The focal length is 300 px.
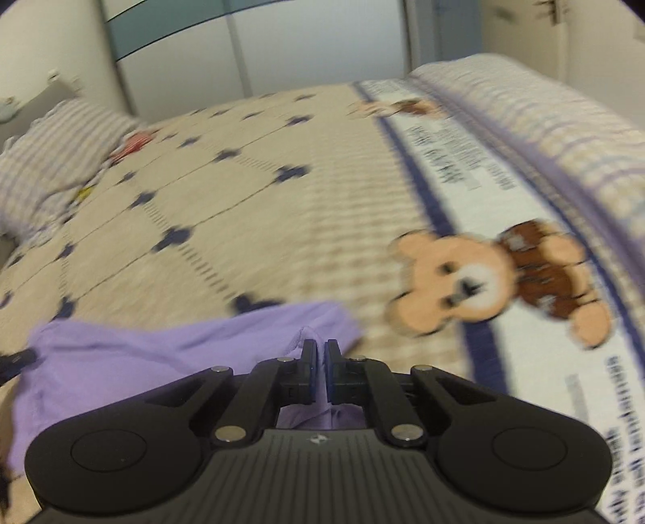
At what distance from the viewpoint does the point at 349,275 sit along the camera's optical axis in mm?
290

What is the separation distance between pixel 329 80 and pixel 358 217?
1.383 m

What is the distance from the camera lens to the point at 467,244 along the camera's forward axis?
0.290 metres

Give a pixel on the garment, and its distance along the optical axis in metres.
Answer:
(161, 355), 0.242 metres

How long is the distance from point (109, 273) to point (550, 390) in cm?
52.9

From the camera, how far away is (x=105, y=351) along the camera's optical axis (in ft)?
0.838

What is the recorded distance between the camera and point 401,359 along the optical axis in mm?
221

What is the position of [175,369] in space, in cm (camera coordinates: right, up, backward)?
(-11.9, -8.1, -22.4)

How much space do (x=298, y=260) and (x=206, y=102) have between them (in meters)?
1.610

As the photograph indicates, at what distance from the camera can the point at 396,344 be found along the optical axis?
231mm

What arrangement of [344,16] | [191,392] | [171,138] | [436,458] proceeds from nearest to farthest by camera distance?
1. [436,458]
2. [191,392]
3. [171,138]
4. [344,16]

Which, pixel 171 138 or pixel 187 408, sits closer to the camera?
pixel 187 408

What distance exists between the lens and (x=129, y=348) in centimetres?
25.5

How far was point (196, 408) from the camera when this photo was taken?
0.066m

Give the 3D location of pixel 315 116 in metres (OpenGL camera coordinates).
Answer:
(-0.006, 0.404, -0.695)

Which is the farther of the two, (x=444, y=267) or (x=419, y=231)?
(x=419, y=231)

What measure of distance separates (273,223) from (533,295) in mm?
311

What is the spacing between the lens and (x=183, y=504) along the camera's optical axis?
0.117ft
